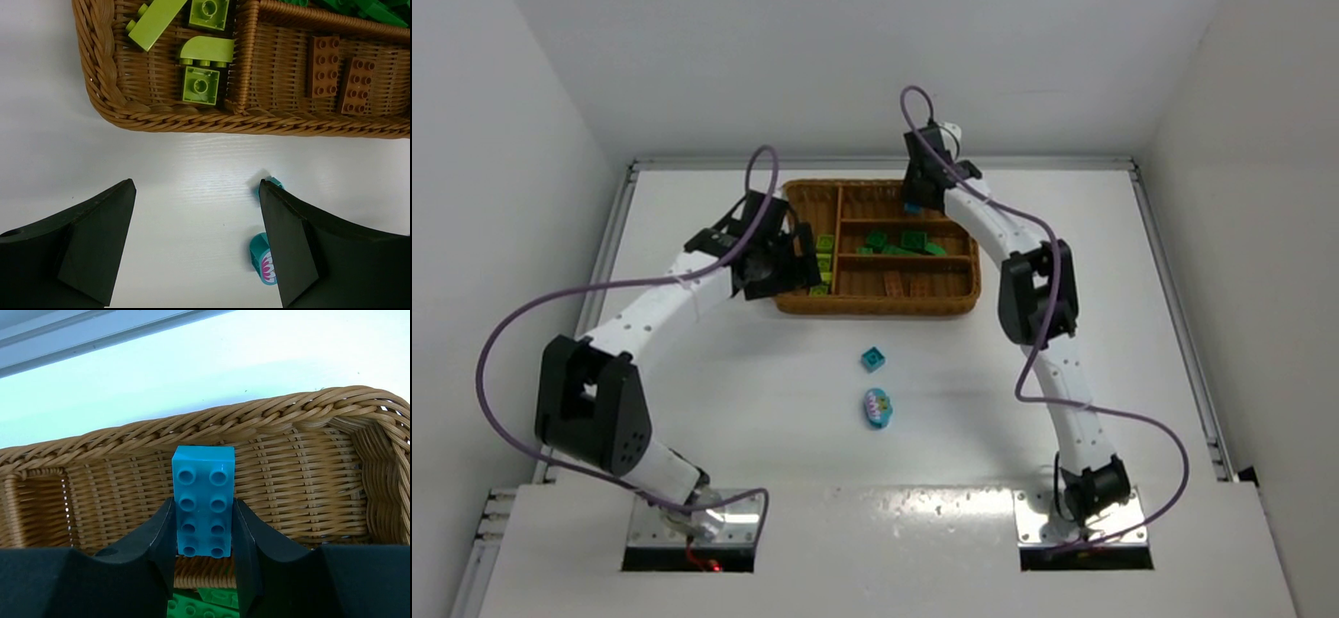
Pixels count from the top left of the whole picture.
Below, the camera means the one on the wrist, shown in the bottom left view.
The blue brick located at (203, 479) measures 3.1 cm across.
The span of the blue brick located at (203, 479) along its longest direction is 6.4 cm.
